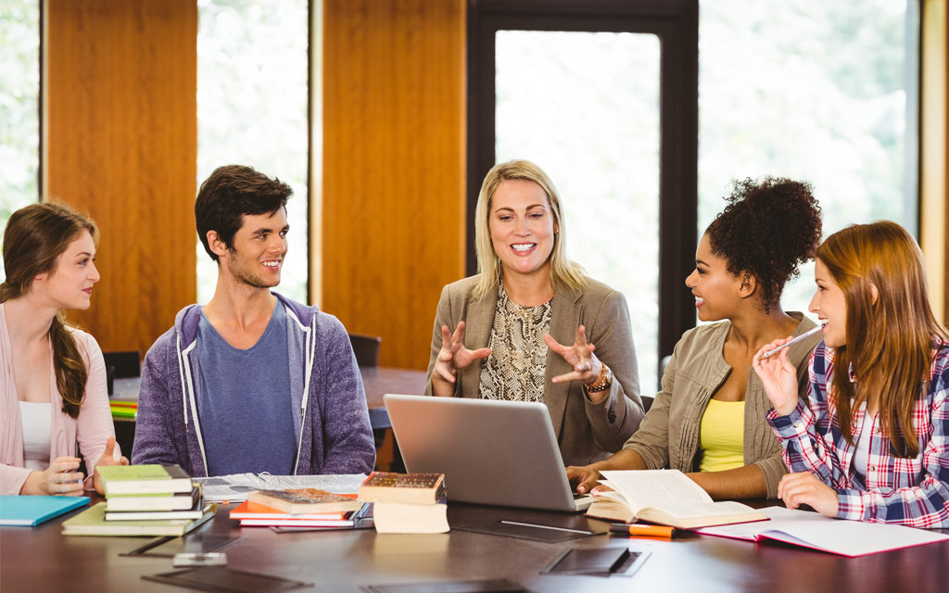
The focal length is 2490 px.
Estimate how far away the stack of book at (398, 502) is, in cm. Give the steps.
Opposite edges: (359, 498), (446, 498)
Physical span: about 16.0 cm
Apparent span = 446 - 359 = 87 px
Depth = focal length * physical span / apparent span = 2490 * 16.0 / 87 = 457.9 cm
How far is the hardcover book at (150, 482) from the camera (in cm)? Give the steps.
Opposite edges: (99, 481), (192, 478)
Physical span: about 16.9 cm
Apparent span = sqrt((192 - 99)^2 + (481 - 478)^2) = 93 px
Depth = focal length * physical span / apparent span = 2490 * 16.9 / 93 = 452.5 cm
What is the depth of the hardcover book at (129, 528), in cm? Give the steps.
Opposite edges: (67, 519), (210, 518)
Physical span: about 25.9 cm
Apparent span = sqrt((210 - 67)^2 + (519 - 518)^2) = 143 px
Depth = focal length * physical span / apparent span = 2490 * 25.9 / 143 = 451.0 cm
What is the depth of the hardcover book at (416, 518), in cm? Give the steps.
Opposite edges: (373, 518), (447, 518)
Physical span: about 13.6 cm
Apparent span = 447 - 373 = 74 px
Depth = focal length * physical span / apparent span = 2490 * 13.6 / 74 = 457.6 cm
